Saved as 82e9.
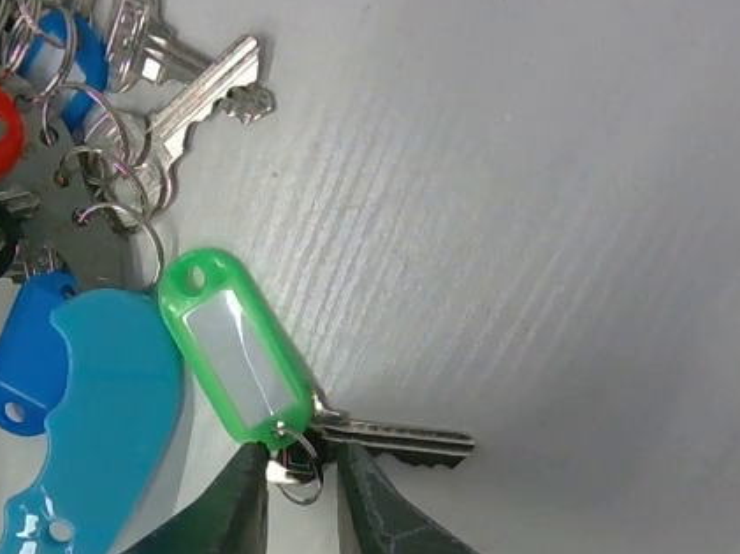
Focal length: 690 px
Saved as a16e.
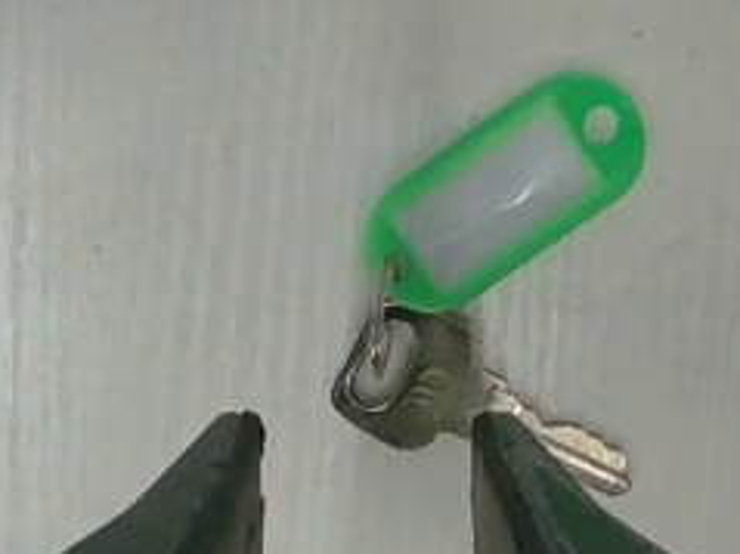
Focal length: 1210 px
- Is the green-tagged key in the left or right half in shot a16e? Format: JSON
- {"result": "right"}
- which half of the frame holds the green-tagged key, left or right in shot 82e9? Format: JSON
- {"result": "left"}
